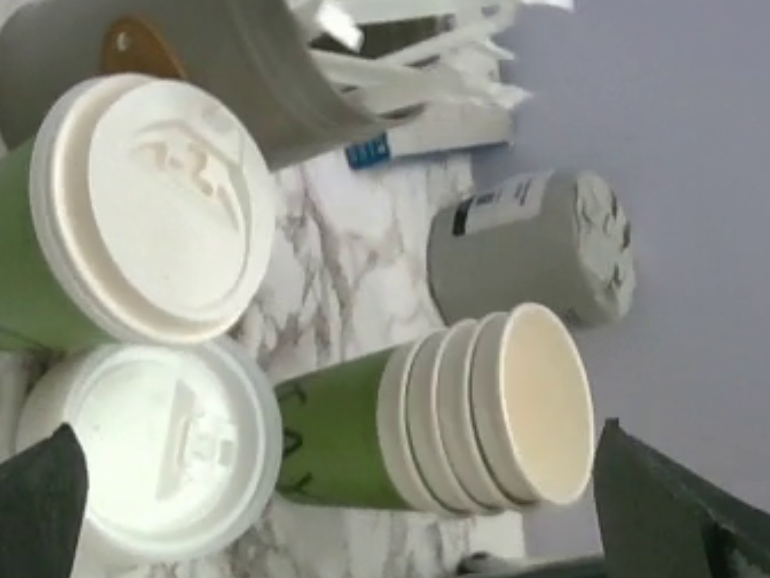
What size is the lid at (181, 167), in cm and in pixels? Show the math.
True size ≈ 7.5 cm
Edge pixels: (181, 83), (181, 317)
Apparent size = 317 - 83 = 234 px
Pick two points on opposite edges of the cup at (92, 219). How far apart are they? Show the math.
True size ≈ 8.3 cm
Edge pixels: (92, 81), (92, 345)
Apparent size = 345 - 81 = 264 px
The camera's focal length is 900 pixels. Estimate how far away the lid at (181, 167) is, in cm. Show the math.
Distance = focal length * true size / apparent size = 900 * 7.5 / 234 = 28.8 cm
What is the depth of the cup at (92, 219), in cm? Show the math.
Distance = focal length * true size / apparent size = 900 * 8.3 / 264 = 28.3 cm
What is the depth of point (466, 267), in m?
0.619
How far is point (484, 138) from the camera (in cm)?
66.9
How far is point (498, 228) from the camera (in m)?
0.609
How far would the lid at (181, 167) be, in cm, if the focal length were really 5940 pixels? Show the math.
Distance = focal length * true size / apparent size = 5940 * 7.5 / 234 = 190.4 cm
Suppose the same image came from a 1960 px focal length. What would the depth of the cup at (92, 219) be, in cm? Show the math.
Distance = focal length * true size / apparent size = 1960 * 8.3 / 264 = 61.6 cm
